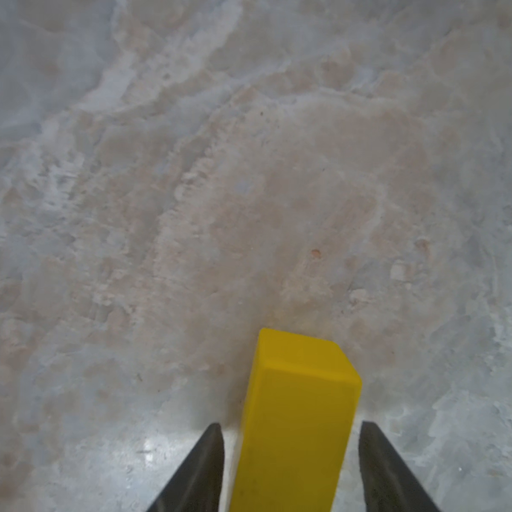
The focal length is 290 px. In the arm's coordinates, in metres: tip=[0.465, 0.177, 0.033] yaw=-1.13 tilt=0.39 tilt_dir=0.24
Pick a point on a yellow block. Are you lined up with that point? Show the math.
Yellow block: at (305, 381)
Spot straight below the gripper: (295, 430)
Gap right in the image: about 0.000 m
Gap up in the image: about 0.024 m
Image right, in the arm's axes = (cos(yaw), sin(yaw)) = (cos(-1.13), sin(-1.13)) = (0.427, -0.904)
Image up, in the arm's axes = (-sin(yaw), cos(yaw)) = (0.904, 0.427)
Move = gap right * image right + gap up * image up = 0.000 * (0.427, -0.904) + 0.024 * (0.904, 0.427) = (0.022, 0.010) m
Goal = tip + move = (0.465, 0.177) + (0.022, 0.010) = (0.487, 0.187) m
Length of the move = sqrt(0.022^2 + 0.010^2) = 0.024 m
Lined up (within 0.02 m)? 0.024 >= 0.02, so no
